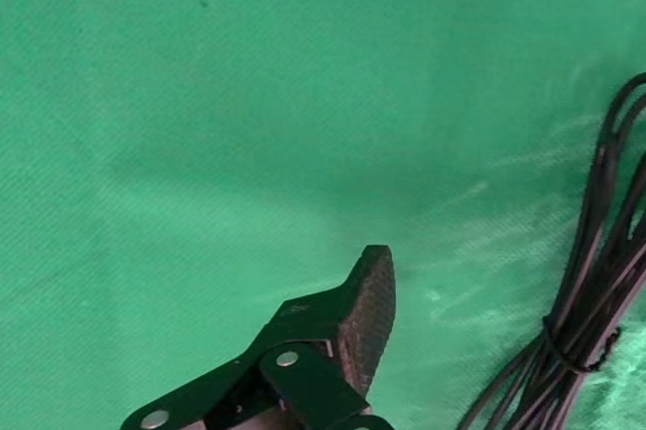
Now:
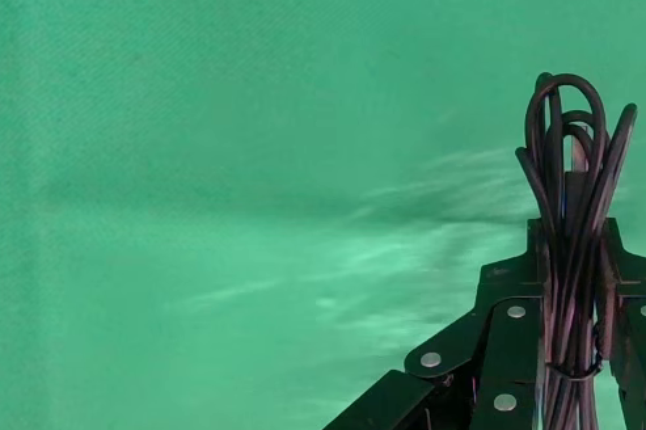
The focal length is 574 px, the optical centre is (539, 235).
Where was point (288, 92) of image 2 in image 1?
[390, 40]
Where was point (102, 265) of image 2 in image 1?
[178, 253]
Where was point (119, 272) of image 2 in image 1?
[198, 261]
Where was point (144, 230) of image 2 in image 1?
[224, 212]
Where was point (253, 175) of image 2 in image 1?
[349, 144]
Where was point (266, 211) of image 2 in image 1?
[365, 188]
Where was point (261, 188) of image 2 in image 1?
[358, 160]
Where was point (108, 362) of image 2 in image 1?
[189, 364]
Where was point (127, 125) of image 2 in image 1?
[200, 85]
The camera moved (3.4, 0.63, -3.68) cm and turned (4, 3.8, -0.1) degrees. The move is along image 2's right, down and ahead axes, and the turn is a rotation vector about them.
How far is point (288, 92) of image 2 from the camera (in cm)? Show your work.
Same point in image 1: (390, 40)
Lens distortion: small
With the camera's turn undone = (390, 40) rotated by (-4, -3.8, 0.1) degrees = (353, 80)
Disparity in x = 353 − 288 = 65 px
Pixels from centre = 353 − 539 = -186 px
Depth = (focal length × move right − pixels from centre × move ahead) / disparity = (574 × 3.4 − (-186) × (-3.68)) / 65 = (1951.6 − 684.48) / 65 = 1267.12 / 65 = 19.5 cm
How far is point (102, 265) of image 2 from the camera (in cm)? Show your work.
Same point in image 1: (178, 253)
Lens distortion: small
With the camera's turn undone = (178, 253) rotated by (-4, -3.8, 0.1) degrees = (120, 294)
Disparity in y = 294 − 265 = 29 px
Pixels from centre = 294 − 235 = 59 px
Depth = (focal length × move down − pixels from centre × move ahead) / disparity = (574 × 0.63 − 59 × (-3.68)) / 29 = (361.62 − (-217.12)) / 29 = 578.74 / 29 = 20.0 cm
